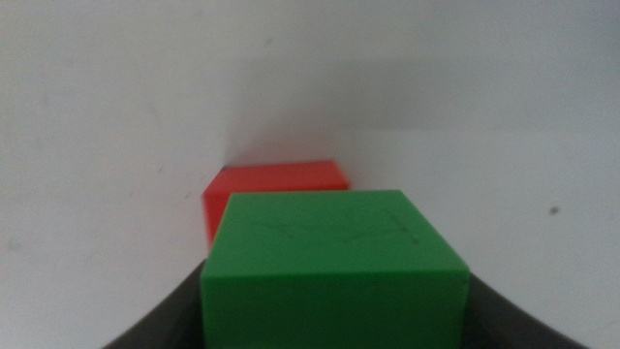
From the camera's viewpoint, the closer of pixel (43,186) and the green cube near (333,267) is the green cube near (333,267).
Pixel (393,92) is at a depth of 19.7 cm.
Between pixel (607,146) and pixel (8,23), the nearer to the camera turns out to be pixel (8,23).
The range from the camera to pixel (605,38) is 19.9 cm.
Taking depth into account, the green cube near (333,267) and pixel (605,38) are 18.8 cm apart.
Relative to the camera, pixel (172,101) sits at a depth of 18.8 cm.
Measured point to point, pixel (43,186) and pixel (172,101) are 6.7 cm apart.
